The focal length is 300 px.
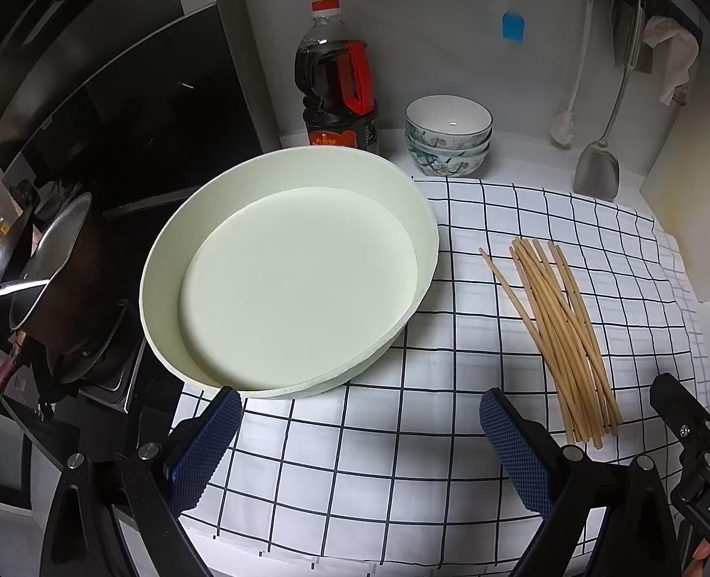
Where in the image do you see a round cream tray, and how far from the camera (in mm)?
(288, 282), 289 mm

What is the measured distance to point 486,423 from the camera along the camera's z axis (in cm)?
9.8

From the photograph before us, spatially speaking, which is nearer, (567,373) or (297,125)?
(567,373)

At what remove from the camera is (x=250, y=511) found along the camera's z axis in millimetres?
189

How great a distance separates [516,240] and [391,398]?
0.764 ft

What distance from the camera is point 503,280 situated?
290mm

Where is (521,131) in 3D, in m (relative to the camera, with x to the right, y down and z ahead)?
(0.270, -0.263, 0.386)

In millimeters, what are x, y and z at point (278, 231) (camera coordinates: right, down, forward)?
(-87, -65, 329)

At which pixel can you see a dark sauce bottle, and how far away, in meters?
(337, 93), 0.301 meters

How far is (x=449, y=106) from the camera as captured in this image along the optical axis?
1.149 feet

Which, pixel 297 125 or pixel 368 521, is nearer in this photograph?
pixel 368 521

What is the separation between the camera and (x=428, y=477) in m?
0.199

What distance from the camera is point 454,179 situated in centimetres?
36.7

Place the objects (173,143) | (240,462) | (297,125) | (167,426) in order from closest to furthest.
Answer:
(240,462), (167,426), (173,143), (297,125)

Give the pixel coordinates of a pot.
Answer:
[60, 282]

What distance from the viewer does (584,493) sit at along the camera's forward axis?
4.2 cm

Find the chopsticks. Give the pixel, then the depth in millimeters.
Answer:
(560, 331), 250 millimeters

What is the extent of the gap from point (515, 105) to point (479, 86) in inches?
2.65

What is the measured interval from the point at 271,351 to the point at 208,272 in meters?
0.132

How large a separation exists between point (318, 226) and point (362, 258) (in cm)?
6.8

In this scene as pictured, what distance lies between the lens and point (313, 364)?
0.240 m
